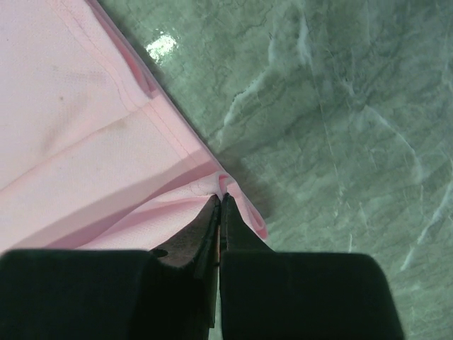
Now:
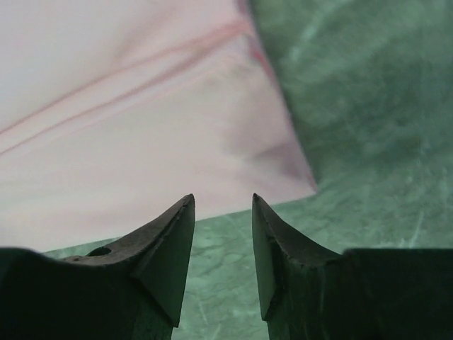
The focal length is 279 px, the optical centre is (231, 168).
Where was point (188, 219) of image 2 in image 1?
on the gripper
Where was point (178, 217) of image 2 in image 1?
on the gripper
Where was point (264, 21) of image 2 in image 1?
[185, 113]
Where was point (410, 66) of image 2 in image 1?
[316, 134]
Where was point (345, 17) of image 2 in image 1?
[255, 103]
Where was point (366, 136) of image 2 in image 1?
[294, 188]
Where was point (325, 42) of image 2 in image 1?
[244, 124]
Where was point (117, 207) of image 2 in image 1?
hidden
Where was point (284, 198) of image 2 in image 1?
hidden
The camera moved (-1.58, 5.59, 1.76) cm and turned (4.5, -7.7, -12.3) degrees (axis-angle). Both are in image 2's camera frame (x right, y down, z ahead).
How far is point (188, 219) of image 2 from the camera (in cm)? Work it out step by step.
In image 1: it moves with the camera, so can't triangulate
Depth: about 13.2 cm
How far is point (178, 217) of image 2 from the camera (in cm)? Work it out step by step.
In image 1: it moves with the camera, so can't triangulate
Depth: about 10.9 cm
